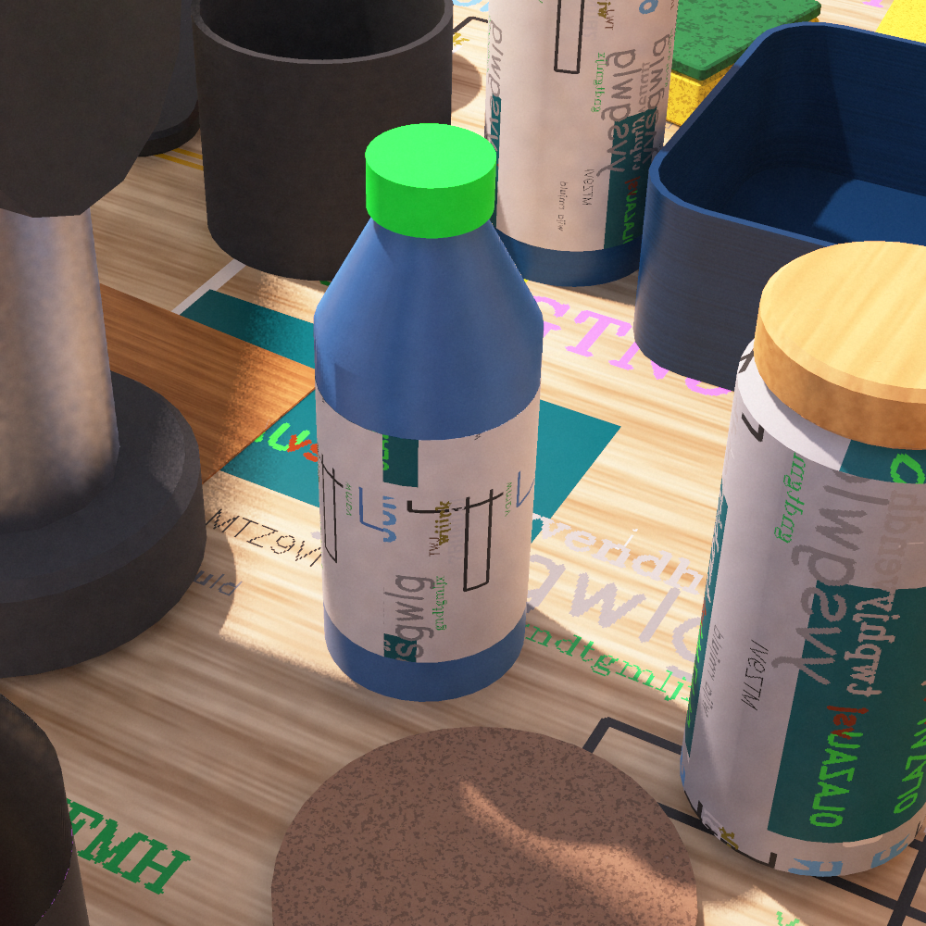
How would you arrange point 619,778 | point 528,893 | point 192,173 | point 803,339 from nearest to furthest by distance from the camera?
1. point 803,339
2. point 528,893
3. point 619,778
4. point 192,173

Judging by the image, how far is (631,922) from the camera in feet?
1.39

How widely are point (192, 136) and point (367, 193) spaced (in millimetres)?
324

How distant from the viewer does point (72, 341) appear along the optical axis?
456 mm

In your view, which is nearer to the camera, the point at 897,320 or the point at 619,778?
the point at 897,320

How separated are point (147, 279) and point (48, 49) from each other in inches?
9.94

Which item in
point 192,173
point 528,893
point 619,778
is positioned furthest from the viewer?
point 192,173

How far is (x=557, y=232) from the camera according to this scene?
0.63 m

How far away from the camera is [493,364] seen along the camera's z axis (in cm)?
41.9

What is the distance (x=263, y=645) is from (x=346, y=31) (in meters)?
0.28

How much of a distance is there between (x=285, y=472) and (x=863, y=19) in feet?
1.35

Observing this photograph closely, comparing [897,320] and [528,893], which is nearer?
[897,320]

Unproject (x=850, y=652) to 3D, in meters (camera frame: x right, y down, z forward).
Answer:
(0.083, 0.041, 0.384)

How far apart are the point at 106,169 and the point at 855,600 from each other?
200 millimetres

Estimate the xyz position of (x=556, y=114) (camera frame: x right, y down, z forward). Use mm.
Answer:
(31, -117, 599)

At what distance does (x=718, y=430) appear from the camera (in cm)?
57.8

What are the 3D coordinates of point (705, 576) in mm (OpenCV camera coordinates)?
(71, 33, 523)

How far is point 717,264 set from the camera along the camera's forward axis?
56.9 centimetres

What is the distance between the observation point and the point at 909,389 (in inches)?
13.58

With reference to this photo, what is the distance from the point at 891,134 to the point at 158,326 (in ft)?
0.94

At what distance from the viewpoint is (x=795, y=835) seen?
424 mm

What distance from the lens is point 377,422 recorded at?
425 millimetres
